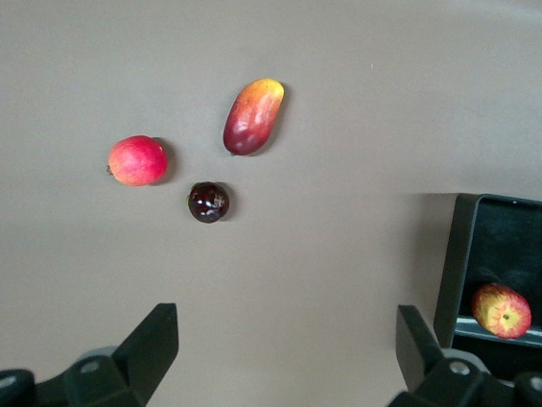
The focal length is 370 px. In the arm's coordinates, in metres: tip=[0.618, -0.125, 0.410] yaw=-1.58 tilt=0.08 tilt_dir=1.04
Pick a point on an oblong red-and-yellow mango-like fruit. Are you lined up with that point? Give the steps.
Oblong red-and-yellow mango-like fruit: at (252, 116)
Where the gripper would land: (322, 210)
Offset right in the image ≈ -0.091 m
Offset up in the image ≈ 0.140 m
Image right, in the arm's axes = (cos(yaw), sin(yaw)) = (cos(-1.58), sin(-1.58)) = (-0.009, -1.000)
Image up, in the arm's axes = (-sin(yaw), cos(yaw)) = (1.000, -0.009)
Move = offset right × image right + offset up × image up = -0.091 × (-0.009, -1.000) + 0.140 × (1.000, -0.009) = (0.141, 0.090) m
Target = tip + move = (0.618, -0.125) + (0.141, 0.090) = (0.759, -0.035) m
Distance to move = √(0.141² + 0.090²) = 0.167 m
Lined up (within 0.02 m)? 0.167 ≥ 0.02, so no
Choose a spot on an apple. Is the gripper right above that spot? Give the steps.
Apple: at (500, 308)
Where the gripper would land: (322, 210)
Offset right in the image ≈ 0.243 m
Offset up in the image ≈ -0.131 m
Image right, in the arm's axes = (cos(yaw), sin(yaw)) = (cos(-1.58), sin(-1.58)) = (-0.009, -1.000)
Image up, in the arm's axes = (-sin(yaw), cos(yaw)) = (1.000, -0.009)
Move = offset right × image right + offset up × image up = 0.243 × (-0.009, -1.000) + (-0.131) × (1.000, -0.009) = (-0.133, -0.242) m
Target = tip + move = (0.618, -0.125) + (-0.133, -0.242) = (0.485, -0.367) m
Distance to move = √((-0.133)² + (-0.242)²) = 0.276 m
Lined up (within 0.02 m)? 0.276 ≥ 0.02, so no
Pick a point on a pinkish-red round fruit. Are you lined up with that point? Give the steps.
Pinkish-red round fruit: at (137, 157)
Where the gripper would land: (322, 210)
Offset right in the image ≈ -0.258 m
Offset up in the image ≈ 0.087 m
Image right, in the arm's axes = (cos(yaw), sin(yaw)) = (cos(-1.58), sin(-1.58)) = (-0.009, -1.000)
Image up, in the arm's axes = (-sin(yaw), cos(yaw)) = (1.000, -0.009)
Move = offset right × image right + offset up × image up = -0.258 × (-0.009, -1.000) + 0.087 × (1.000, -0.009) = (0.089, 0.257) m
Target = tip + move = (0.618, -0.125) + (0.089, 0.257) = (0.707, 0.132) m
Distance to move = √(0.089² + 0.257²) = 0.272 m
Lined up (within 0.02 m)? 0.272 ≥ 0.02, so no
